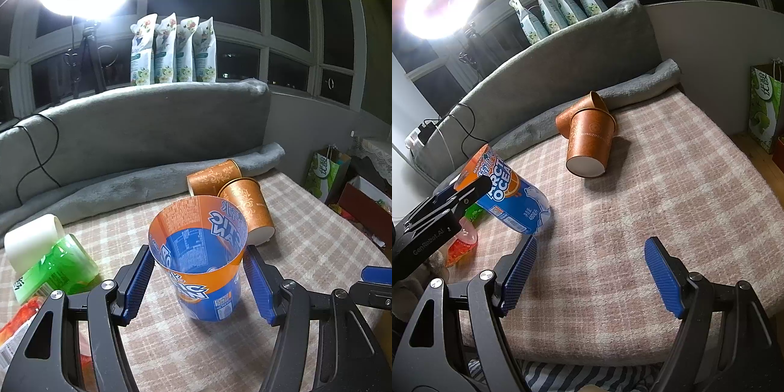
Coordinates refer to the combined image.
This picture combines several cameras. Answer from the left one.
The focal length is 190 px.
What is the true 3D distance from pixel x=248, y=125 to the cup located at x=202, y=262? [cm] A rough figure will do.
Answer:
36cm
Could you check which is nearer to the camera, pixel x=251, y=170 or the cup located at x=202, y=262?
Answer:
the cup located at x=202, y=262
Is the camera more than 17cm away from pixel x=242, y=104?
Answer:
yes
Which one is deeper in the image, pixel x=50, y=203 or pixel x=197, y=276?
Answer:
pixel x=50, y=203
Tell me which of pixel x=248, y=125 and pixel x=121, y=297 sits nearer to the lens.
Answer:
pixel x=121, y=297
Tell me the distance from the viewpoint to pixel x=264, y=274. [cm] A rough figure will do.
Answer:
8cm
